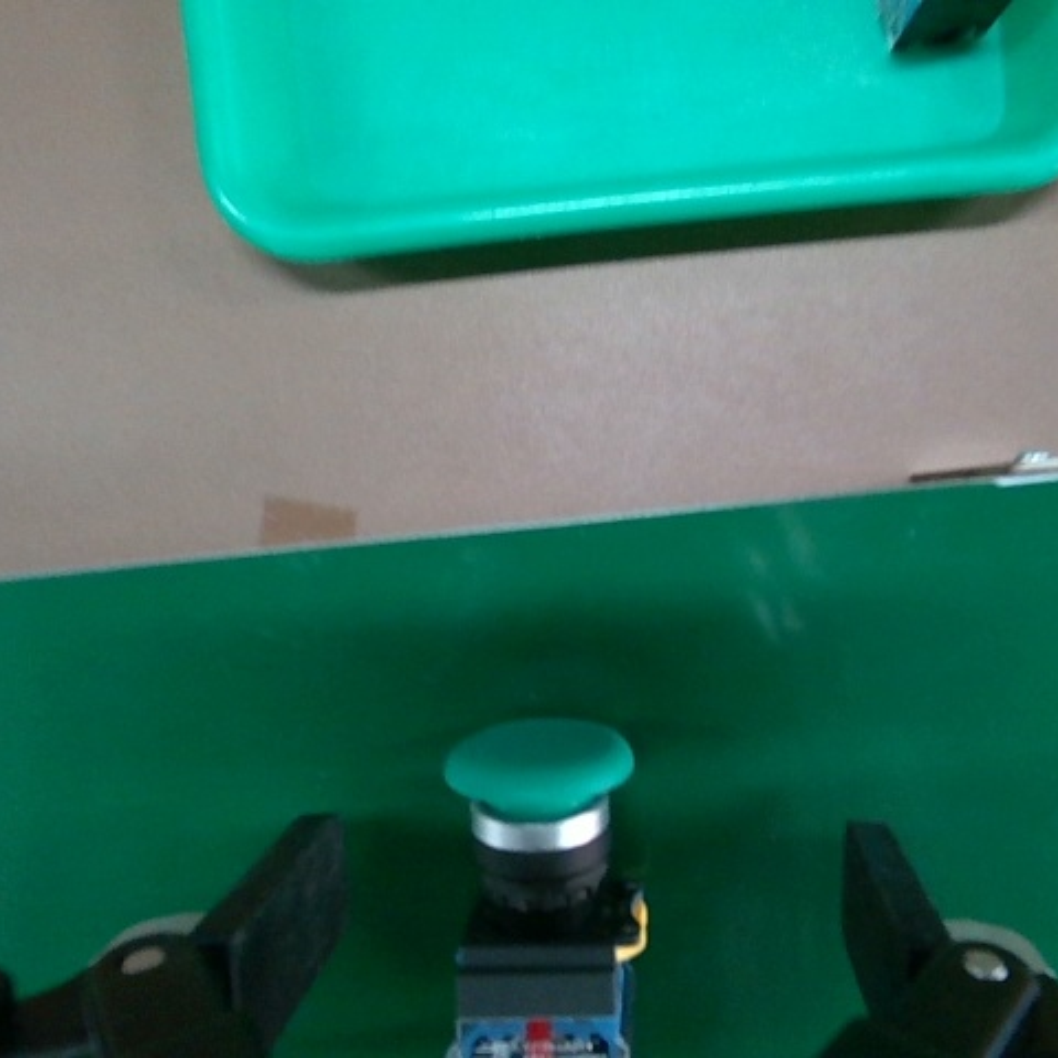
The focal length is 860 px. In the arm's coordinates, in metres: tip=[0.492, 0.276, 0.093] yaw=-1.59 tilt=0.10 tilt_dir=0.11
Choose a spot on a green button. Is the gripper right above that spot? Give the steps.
Green button: at (536, 882)
Spot straight below the gripper: (602, 838)
Offset right in the picture ≈ -0.013 m
Offset up in the picture ≈ -0.007 m
Picture right, in the arm's axes = (cos(yaw), sin(yaw)) = (cos(-1.59), sin(-1.59)) = (-0.019, -1.000)
Picture up, in the arm's axes = (-sin(yaw), cos(yaw)) = (1.000, -0.019)
Move = offset right * picture right + offset up * picture up = -0.013 * (-0.019, -1.000) + (-0.007) * (1.000, -0.019) = (-0.007, 0.013) m
Target = tip + move = (0.492, 0.276) + (-0.007, 0.013) = (0.485, 0.289) m
Distance to move = sqrt((-0.007)^2 + 0.013^2) = 0.015 m
Lined up (within 0.02 m)? 0.015 < 0.02, so yes
